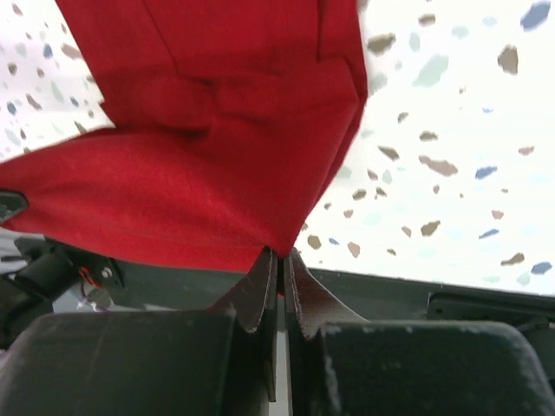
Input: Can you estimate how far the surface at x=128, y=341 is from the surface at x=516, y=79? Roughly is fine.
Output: 0.27m.
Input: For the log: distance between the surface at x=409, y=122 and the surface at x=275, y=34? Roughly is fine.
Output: 0.12m.
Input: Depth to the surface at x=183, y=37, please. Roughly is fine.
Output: 0.27m.
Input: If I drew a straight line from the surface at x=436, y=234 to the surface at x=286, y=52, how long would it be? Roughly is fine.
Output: 0.20m.
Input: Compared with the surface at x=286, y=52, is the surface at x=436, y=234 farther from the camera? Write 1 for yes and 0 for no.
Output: 1
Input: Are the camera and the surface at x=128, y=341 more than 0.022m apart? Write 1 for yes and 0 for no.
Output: 1
